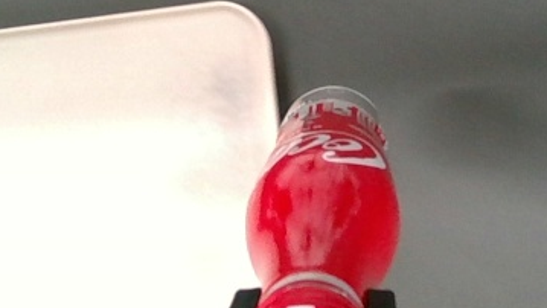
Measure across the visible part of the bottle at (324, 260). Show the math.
Actual span ≈ 3.9 cm
Endpoints: (251, 259), (391, 262)
Apparent span = sqrt((391 - 251)^2 + (262 - 259)^2) = 140 px
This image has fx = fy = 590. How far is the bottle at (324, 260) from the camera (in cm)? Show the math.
Depth = focal length * actual span / apparent span = 590 * 3.9 / 140 = 16.4 cm
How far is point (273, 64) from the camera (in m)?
0.406
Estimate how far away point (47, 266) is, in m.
0.448
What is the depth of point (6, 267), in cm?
45.3
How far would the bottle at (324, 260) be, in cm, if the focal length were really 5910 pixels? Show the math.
Depth = focal length * actual span / apparent span = 5910 * 3.9 / 140 = 164.6 cm
